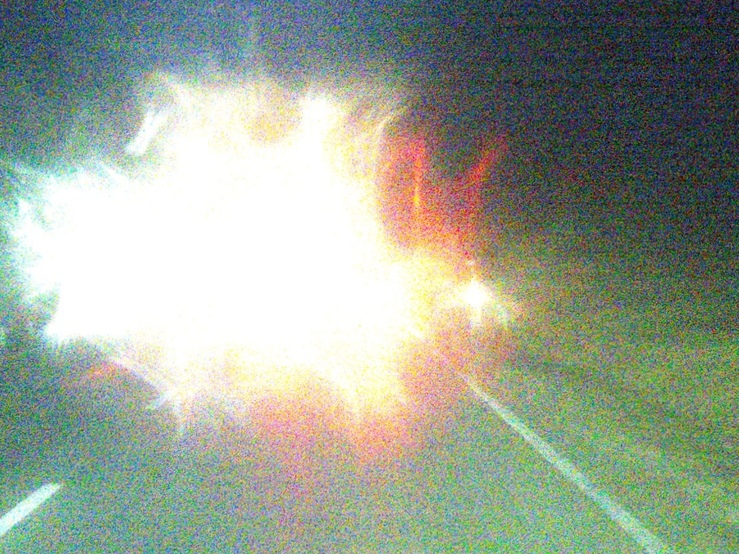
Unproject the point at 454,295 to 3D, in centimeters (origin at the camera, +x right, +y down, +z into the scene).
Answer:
(132, 29, 3474)

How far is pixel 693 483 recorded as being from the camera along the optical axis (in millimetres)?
13856

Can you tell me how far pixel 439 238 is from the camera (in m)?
34.7

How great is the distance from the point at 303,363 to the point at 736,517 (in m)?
22.5

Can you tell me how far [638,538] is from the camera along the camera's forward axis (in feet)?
40.3

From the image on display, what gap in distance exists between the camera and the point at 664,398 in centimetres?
2276

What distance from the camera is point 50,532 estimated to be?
509 inches

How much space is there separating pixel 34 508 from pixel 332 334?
828 inches

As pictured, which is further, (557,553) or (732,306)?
(732,306)

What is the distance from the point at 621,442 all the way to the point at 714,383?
15.7 feet

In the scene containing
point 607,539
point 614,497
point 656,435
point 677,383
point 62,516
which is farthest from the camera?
point 677,383

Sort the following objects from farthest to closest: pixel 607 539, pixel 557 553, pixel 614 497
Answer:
pixel 614 497 > pixel 607 539 > pixel 557 553

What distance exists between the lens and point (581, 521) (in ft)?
44.3

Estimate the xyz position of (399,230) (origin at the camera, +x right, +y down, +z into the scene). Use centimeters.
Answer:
(47, -72, 3467)

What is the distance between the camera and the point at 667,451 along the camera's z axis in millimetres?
16147

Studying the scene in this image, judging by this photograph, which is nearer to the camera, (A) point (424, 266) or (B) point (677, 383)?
(B) point (677, 383)

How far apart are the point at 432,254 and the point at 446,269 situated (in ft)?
1.10

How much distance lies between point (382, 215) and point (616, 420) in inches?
648

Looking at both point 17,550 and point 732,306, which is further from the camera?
point 732,306

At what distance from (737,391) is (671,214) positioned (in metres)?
27.7

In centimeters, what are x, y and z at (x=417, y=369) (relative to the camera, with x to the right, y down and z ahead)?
(75, 144, 3474)

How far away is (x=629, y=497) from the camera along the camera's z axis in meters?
14.5

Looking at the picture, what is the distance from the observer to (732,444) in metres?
17.9
